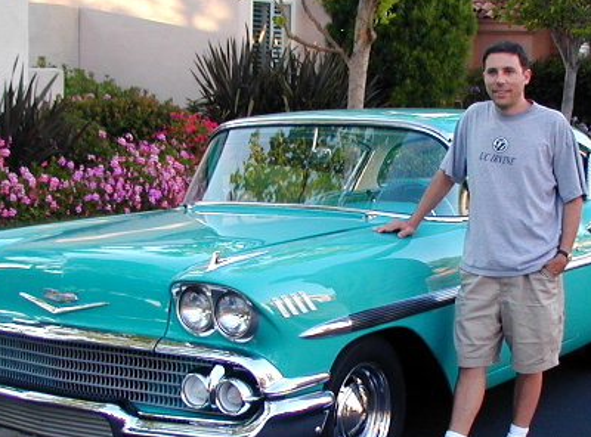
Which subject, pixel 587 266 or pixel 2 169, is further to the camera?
pixel 2 169

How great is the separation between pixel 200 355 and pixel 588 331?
2.80 m

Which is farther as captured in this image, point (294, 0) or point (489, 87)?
point (294, 0)

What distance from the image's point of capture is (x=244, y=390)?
414 cm

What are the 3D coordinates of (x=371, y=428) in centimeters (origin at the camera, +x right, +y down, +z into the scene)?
(32, 88, 483)

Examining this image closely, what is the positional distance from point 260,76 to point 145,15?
2.89 meters

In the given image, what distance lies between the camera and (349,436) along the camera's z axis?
473 centimetres

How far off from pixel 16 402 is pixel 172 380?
0.69m

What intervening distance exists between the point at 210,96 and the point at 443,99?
482 centimetres

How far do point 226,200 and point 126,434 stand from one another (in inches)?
77.8

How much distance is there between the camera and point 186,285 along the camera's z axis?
4.22 m

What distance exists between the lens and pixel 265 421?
4.11m

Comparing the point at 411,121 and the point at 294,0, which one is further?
the point at 294,0

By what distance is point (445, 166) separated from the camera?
16.9 ft

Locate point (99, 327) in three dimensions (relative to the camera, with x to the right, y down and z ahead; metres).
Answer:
(-0.74, 0.41, 4.37)

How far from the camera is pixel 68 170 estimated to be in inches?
439

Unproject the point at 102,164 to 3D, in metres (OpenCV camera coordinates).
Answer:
(-1.92, -0.54, 11.55)

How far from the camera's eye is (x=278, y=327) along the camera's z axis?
13.7 feet

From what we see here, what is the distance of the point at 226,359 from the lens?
13.6 feet

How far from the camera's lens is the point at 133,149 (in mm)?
11923

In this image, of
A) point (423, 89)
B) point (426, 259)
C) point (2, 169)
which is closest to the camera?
point (426, 259)

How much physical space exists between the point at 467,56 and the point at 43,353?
14.9 m

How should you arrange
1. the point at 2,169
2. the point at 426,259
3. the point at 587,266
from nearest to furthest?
the point at 426,259 < the point at 587,266 < the point at 2,169
